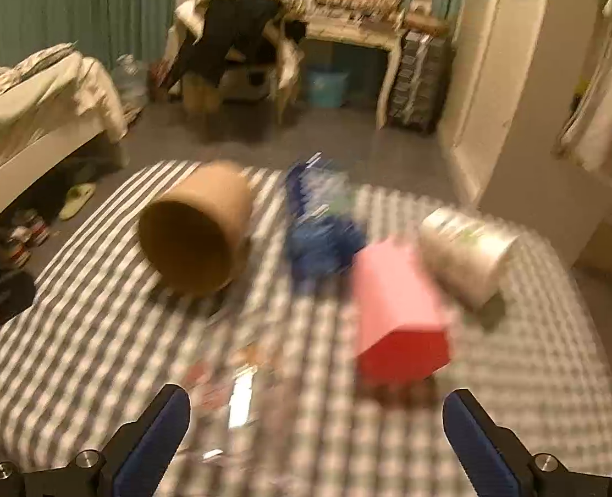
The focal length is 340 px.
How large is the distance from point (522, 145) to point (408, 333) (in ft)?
3.95

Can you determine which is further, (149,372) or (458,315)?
(458,315)

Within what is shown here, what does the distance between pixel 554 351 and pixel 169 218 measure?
384 mm

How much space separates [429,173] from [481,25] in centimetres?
101.7

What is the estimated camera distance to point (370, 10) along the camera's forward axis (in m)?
1.91

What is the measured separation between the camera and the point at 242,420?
0.19 metres

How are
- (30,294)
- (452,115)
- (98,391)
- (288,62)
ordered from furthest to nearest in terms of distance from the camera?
(452,115) > (288,62) > (98,391) > (30,294)

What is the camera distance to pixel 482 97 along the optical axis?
4.813 feet

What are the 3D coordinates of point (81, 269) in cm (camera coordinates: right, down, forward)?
(-21.9, 1.3, 27.9)

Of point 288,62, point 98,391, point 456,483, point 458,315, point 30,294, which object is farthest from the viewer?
point 288,62

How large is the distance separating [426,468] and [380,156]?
1.83 m

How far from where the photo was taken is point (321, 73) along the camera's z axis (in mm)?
2261

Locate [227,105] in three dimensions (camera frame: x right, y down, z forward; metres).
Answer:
(-0.578, -1.078, 2.324)

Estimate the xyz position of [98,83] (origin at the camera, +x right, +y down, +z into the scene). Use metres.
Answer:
(-0.899, -0.756, 1.157)

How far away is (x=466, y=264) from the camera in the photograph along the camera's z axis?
0.27m

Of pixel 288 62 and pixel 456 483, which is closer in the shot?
pixel 456 483

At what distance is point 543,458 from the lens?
0.188ft

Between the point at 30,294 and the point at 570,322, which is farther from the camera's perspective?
the point at 570,322

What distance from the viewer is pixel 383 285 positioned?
0.23 metres

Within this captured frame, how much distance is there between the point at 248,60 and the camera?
4.642 feet

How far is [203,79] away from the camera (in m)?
1.58

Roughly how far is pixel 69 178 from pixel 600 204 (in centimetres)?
245.5

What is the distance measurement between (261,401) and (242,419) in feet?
0.06
